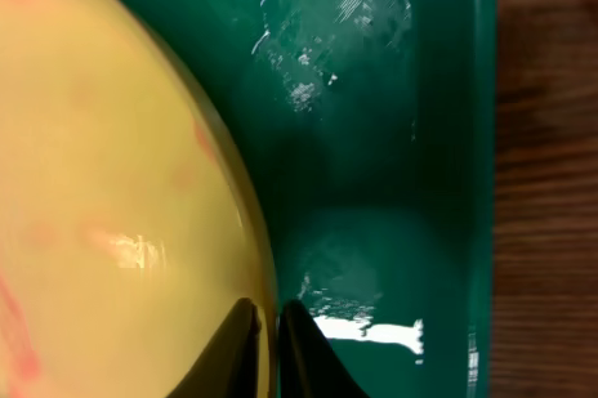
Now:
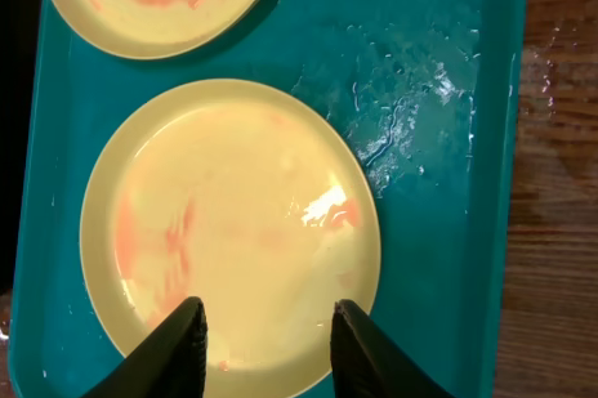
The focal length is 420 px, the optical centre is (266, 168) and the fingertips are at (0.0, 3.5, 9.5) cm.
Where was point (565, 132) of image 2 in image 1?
out of view
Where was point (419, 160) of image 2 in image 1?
[325, 61]
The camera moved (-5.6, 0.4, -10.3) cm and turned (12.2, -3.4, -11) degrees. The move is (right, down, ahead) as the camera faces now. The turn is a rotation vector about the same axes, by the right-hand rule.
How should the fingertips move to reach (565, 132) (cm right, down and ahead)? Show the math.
In image 1: out of view, so can't triangulate
Estimated depth ≈ 20.4 cm
Right of the camera ≈ 14.7 cm
Down from the camera ≈ -1.8 cm
From the fingertips = (right, down, depth) - fingertips = (14.7, -1.8, 20.4) - (0.0, 3.5, 9.5) = (14.7, -5.3, 10.9) cm
Would the fingertips close on that exact spot? no
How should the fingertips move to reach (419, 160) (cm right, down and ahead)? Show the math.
In image 1: (325, 61)
Lens distortion: small
Corrected for the turn = (325, 61) rotated by (-12.2, 3.4, 11) degrees = (359, 167)
Disparity in x = 359 - 419 = -60 px
Pixels from centre = 359 - 266 = 93 px
Depth = (focal length · move right - pixels from centre · move ahead) / disparity = (420 · (-5.6) - 93 · (-10.3)) / (-60) = (-2352 - (-957.9)) / (-60) = -1394.1 / (-60) = 23.2 cm
Right of the camera = (x - centre x) · depth / focal length = (419 - 266) · 23.2 / 420 = 8.5 cm
Down from the camera = (y - centre y) · depth / focal length = (160 - 168) · 23.2 / 420 = -0.4 cm
From the fingertips = (right, down, depth) - fingertips = (8.5, -0.4, 23.2) - (0.0, 3.5, 9.5) = (8.5, -3.9, 13.7) cm
Would the fingertips close on that exact spot? no
